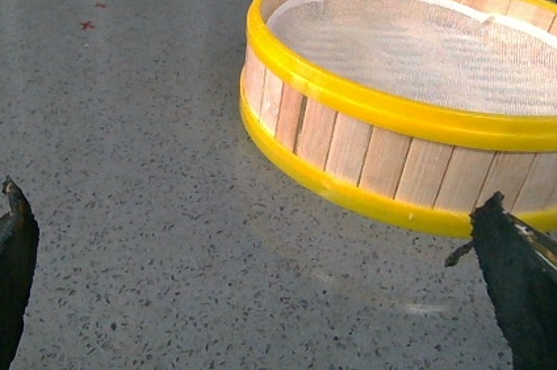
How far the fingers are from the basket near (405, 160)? 0.155 meters.
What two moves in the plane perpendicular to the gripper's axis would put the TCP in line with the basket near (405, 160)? Right: 0.081 meters, down: 0.066 meters.
